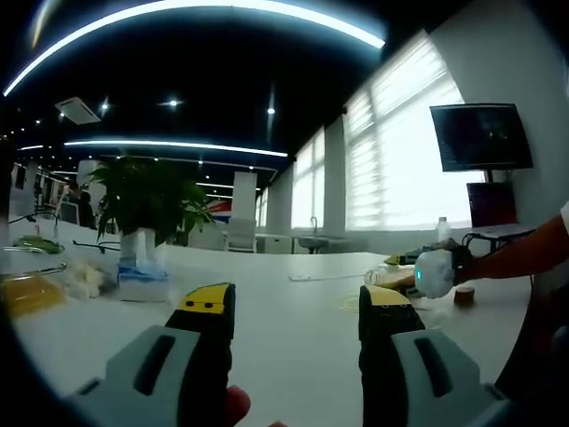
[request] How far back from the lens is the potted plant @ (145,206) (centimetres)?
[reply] 36.6 centimetres
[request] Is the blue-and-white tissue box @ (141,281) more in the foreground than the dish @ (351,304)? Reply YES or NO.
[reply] YES
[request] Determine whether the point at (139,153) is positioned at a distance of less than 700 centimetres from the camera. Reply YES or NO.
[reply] YES
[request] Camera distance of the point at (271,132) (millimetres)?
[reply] 3658 millimetres
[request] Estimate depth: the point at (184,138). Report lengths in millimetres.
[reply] 3567 millimetres
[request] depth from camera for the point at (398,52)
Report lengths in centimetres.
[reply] 136.4 centimetres
